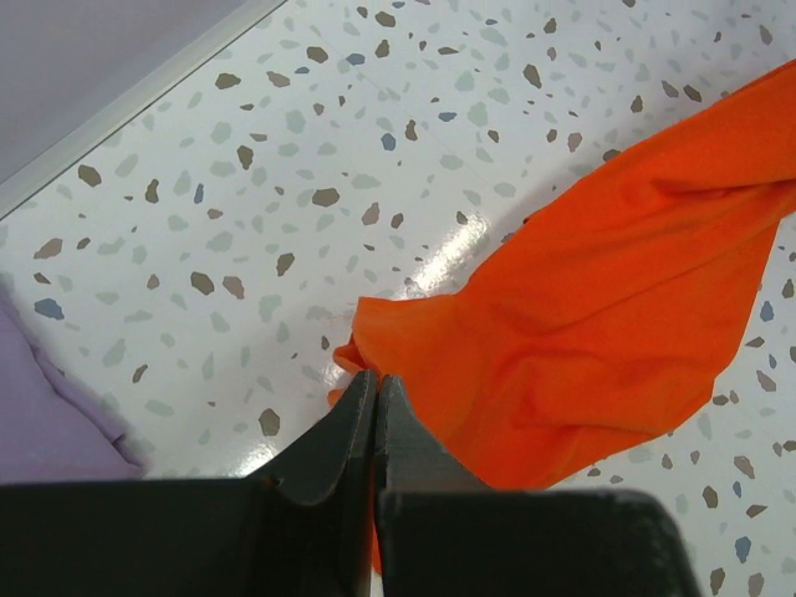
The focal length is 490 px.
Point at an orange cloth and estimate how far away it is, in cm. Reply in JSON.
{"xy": [590, 336], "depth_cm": 34.8}
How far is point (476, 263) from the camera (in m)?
0.383
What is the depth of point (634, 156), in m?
0.378
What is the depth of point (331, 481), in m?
0.071
